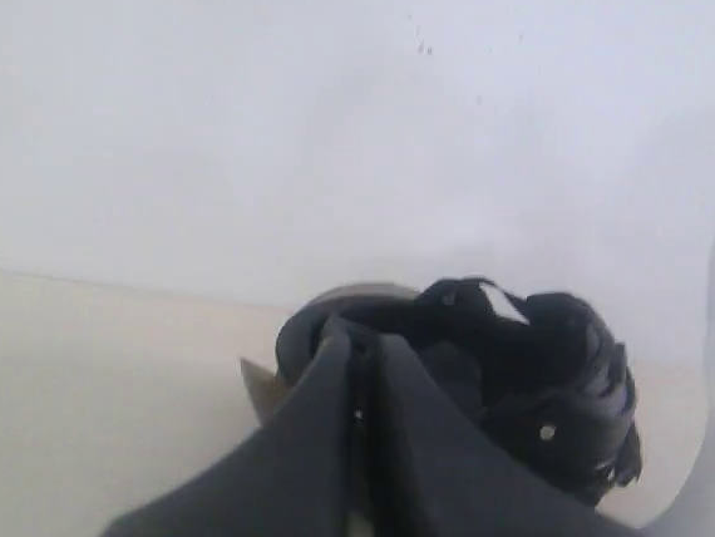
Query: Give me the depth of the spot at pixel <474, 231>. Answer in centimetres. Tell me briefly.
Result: I'd say 74.7 cm.
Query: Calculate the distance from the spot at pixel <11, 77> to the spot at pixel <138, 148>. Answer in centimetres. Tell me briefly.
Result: 14.6 cm
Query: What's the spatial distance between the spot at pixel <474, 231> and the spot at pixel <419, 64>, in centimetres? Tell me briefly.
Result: 20.9 cm
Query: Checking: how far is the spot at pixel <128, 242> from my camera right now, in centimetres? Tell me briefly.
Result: Roughly 75.1 cm.
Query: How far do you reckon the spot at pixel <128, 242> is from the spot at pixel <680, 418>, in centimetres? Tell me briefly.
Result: Roughly 66.8 cm in a straight line.
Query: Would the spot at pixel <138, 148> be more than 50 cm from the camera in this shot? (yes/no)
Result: yes
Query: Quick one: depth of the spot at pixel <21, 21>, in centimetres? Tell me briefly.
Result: Roughly 64.7 cm.
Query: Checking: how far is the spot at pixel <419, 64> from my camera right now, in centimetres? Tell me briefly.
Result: That's 67.3 cm.
